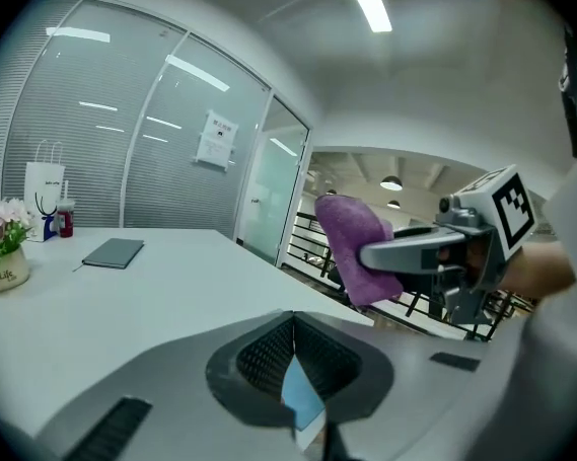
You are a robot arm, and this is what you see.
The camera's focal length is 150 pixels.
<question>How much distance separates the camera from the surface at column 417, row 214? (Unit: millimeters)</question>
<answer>4322</answer>
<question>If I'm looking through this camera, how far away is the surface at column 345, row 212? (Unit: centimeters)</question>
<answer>16.0</answer>
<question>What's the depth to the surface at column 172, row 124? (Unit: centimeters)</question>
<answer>95.6</answer>
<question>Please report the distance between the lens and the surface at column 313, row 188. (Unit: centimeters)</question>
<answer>541.9</answer>
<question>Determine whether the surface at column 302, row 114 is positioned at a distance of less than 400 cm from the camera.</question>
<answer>Yes.</answer>
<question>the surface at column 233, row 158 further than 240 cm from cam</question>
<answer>No.</answer>
